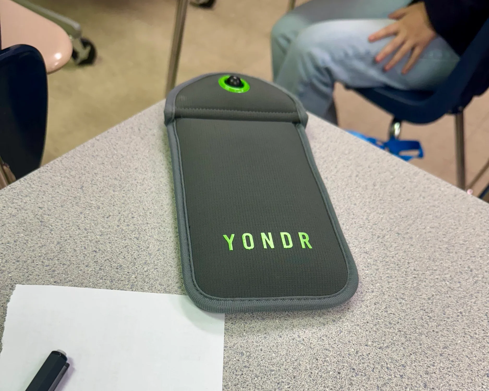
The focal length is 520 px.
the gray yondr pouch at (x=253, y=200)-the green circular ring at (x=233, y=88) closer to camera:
The gray yondr pouch.
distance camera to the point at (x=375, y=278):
0.363 m.
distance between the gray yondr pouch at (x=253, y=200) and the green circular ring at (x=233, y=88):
0.113 m.
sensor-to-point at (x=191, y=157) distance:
0.385 m.
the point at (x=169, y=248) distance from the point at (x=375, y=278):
0.144 m.
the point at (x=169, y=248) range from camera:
0.359 m.
